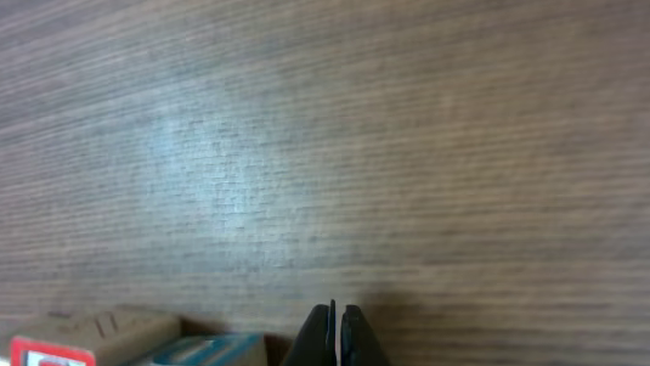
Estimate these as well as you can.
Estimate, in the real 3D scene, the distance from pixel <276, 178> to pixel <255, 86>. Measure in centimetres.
Roughly 2.8 cm.
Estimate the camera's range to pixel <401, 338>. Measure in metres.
Around 0.102 m.
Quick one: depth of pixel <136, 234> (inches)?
Somewhere near 5.2 in.
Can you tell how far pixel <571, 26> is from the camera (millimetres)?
Around 91 mm.
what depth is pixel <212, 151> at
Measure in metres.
Roughly 0.123 m from the viewpoint.
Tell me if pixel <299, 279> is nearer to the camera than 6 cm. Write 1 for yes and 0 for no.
0
